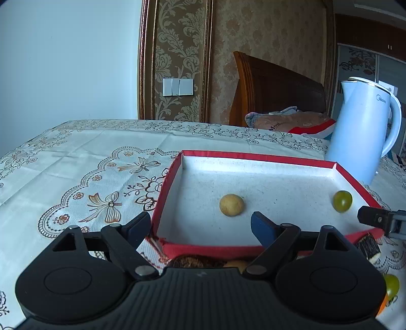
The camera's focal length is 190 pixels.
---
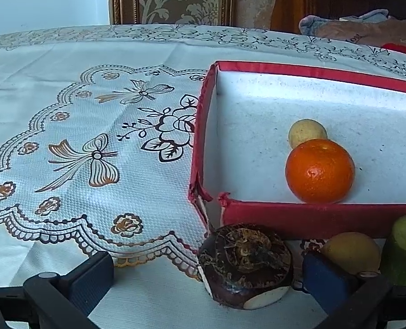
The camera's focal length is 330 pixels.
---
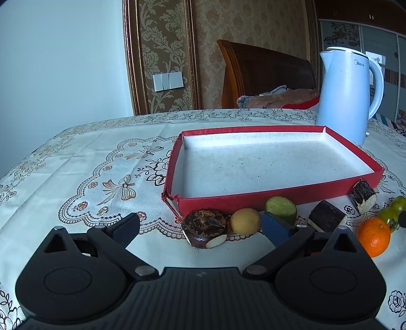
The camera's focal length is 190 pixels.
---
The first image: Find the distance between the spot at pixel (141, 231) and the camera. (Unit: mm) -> Looking through the camera, the spot at pixel (141, 231) is about 117 mm away.
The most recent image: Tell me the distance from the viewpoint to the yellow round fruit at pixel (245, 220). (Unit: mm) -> The yellow round fruit at pixel (245, 220) appears at a camera distance of 173 mm.
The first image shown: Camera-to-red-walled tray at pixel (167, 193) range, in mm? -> Looking through the camera, the red-walled tray at pixel (167, 193) is about 233 mm away.
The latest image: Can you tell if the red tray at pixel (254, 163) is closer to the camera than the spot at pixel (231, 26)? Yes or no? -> yes
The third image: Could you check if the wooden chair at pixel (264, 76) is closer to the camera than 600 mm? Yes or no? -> no
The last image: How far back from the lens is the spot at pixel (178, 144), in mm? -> The camera is separated from the spot at pixel (178, 144) by 318 mm.
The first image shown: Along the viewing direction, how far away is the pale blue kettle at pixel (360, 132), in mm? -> In camera coordinates, the pale blue kettle at pixel (360, 132) has a depth of 301 mm.
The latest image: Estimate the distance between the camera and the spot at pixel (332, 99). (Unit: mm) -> The camera is separated from the spot at pixel (332, 99) by 354 mm.
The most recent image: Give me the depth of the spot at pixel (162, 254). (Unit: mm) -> The spot at pixel (162, 254) sits 167 mm from the camera.
